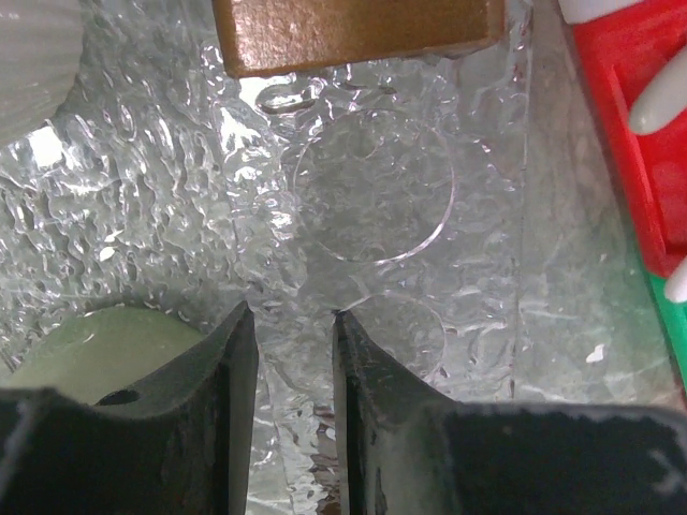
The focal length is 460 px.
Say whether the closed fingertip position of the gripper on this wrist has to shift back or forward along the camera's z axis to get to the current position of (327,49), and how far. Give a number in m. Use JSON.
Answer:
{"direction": "back", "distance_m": 0.035}

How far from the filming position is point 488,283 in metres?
0.228

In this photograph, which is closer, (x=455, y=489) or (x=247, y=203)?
(x=455, y=489)

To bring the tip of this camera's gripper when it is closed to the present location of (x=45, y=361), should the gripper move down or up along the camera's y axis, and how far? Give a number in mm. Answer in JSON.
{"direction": "down", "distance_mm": 19}

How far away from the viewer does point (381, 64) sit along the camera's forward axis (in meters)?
0.173

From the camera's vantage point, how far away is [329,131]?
17.9 centimetres

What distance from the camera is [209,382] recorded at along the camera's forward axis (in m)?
0.084

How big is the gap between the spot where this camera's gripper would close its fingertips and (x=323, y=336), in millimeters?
72

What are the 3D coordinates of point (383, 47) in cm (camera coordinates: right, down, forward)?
(1.0, -5.2, 11.4)

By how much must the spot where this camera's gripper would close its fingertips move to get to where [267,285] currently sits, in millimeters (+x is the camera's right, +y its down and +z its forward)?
(-18, -6, 52)

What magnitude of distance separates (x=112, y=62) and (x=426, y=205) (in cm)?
13.2

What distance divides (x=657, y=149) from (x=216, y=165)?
0.164m

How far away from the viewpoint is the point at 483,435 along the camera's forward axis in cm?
3.3

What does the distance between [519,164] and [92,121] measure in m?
0.172

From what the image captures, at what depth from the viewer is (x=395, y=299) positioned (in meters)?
0.219

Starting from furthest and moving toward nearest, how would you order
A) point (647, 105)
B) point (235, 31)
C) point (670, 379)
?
point (670, 379), point (647, 105), point (235, 31)

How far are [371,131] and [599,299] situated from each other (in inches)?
6.25

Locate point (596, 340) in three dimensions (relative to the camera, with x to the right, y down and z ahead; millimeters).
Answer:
(140, 46, 264)

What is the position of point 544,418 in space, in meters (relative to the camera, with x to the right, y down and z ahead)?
(0.015, 0.012, 0.034)

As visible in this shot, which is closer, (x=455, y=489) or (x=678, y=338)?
(x=455, y=489)

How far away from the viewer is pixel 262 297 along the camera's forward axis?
20.2 cm

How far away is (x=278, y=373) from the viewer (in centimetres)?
22.0

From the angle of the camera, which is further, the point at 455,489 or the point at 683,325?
the point at 683,325

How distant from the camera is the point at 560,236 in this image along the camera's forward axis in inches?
8.98

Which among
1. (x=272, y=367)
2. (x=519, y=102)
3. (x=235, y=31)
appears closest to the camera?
(x=235, y=31)

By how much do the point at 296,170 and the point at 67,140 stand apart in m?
0.084
